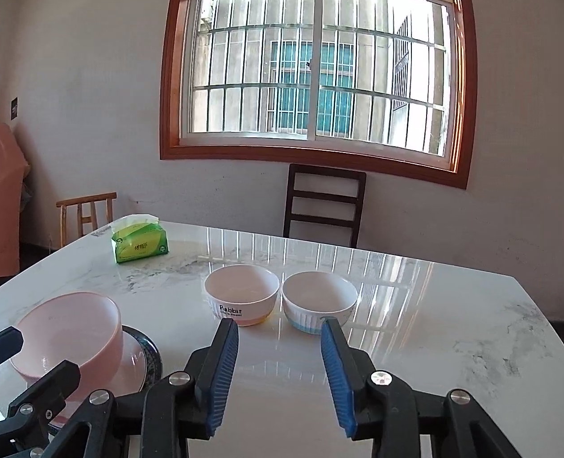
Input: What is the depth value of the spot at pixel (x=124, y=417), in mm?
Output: about 56 millimetres
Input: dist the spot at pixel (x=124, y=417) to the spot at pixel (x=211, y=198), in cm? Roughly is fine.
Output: about 135 centimetres
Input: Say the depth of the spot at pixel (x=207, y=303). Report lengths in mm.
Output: about 449 millimetres
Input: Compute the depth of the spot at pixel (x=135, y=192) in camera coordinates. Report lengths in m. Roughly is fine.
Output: about 1.43 metres
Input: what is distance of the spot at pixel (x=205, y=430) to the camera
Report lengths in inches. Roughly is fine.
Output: about 2 inches
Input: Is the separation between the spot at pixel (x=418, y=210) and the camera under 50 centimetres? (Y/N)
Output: N
